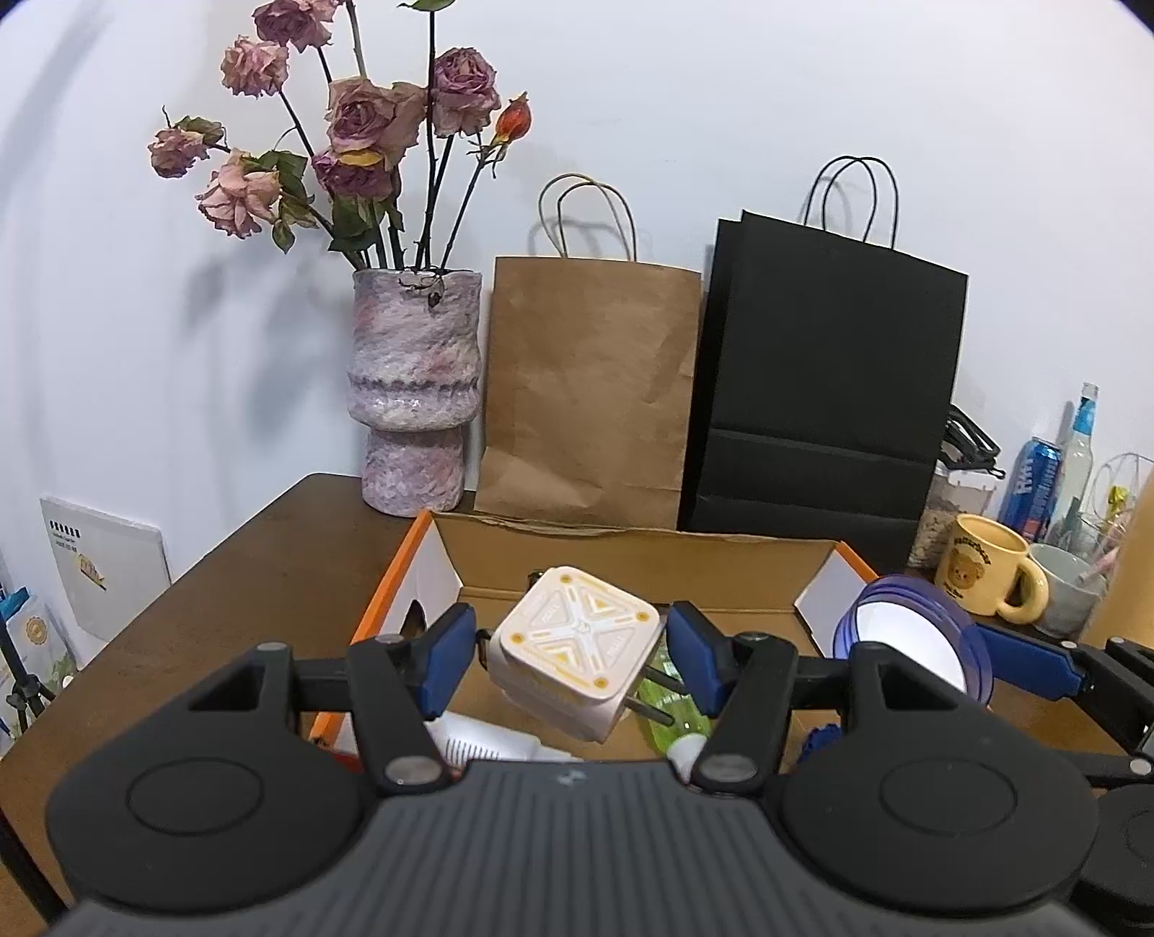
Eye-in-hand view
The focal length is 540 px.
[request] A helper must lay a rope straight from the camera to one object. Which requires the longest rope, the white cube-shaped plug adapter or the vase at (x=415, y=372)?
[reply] The vase.
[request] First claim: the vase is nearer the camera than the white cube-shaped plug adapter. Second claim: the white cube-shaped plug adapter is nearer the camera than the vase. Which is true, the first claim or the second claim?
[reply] The second claim.
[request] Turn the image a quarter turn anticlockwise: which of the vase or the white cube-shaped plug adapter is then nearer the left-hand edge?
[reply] The vase.
